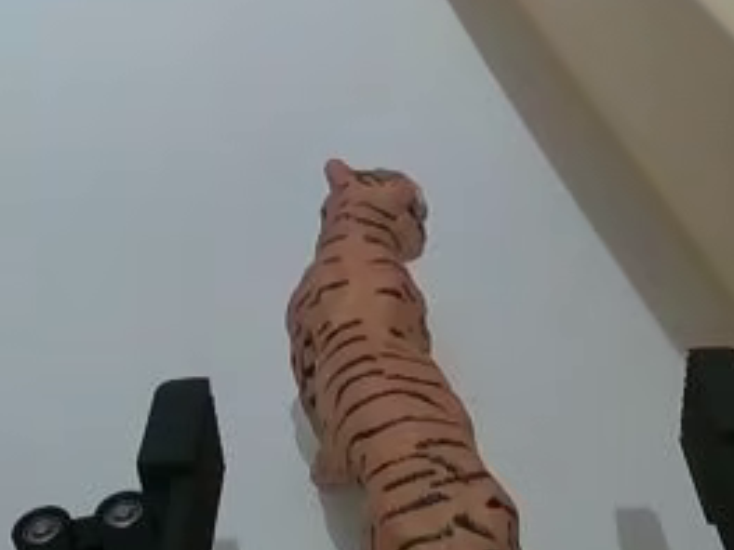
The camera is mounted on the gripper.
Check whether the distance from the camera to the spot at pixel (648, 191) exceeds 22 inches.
No
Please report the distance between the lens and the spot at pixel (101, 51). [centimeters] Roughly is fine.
About 31 centimeters
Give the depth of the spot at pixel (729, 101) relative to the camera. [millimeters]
About 189 millimeters
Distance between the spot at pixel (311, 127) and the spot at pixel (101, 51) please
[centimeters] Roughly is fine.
About 7 centimeters
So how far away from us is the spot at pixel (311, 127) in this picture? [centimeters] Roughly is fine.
About 29 centimeters
